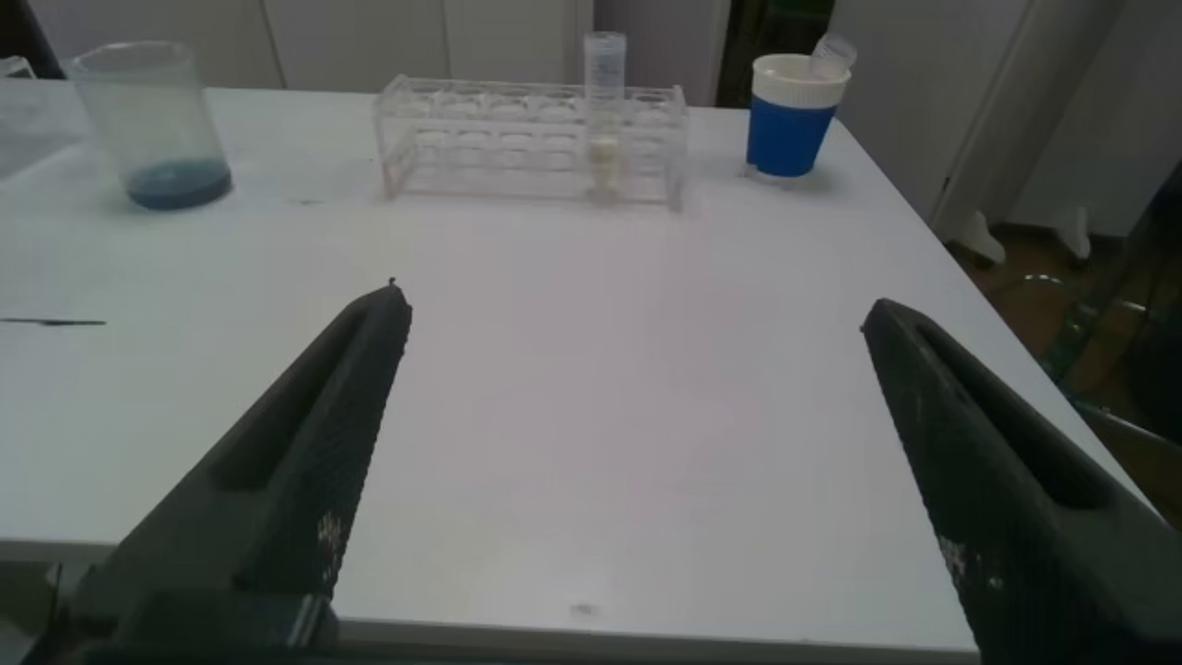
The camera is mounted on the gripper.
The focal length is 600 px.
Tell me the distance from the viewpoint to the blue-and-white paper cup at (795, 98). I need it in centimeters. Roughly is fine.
Maybe 47 centimeters.
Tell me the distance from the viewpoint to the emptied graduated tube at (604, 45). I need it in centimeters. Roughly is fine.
Maybe 42 centimeters.
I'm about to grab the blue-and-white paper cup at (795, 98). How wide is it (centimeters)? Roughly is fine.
Best guess: 6 centimeters.
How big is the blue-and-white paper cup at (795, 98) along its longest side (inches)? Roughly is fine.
4 inches.
